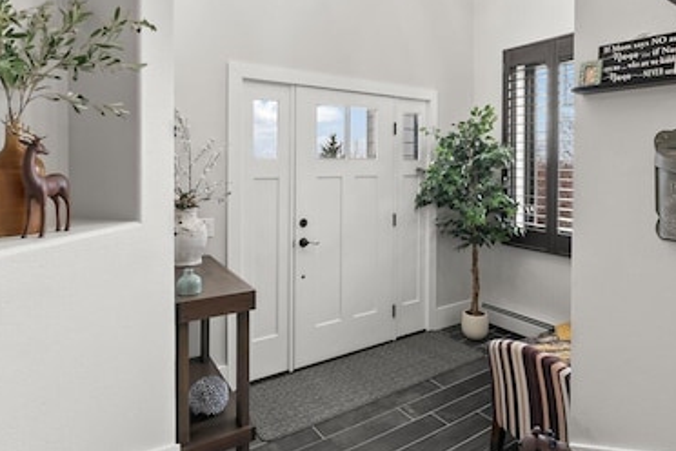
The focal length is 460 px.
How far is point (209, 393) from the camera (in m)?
2.20
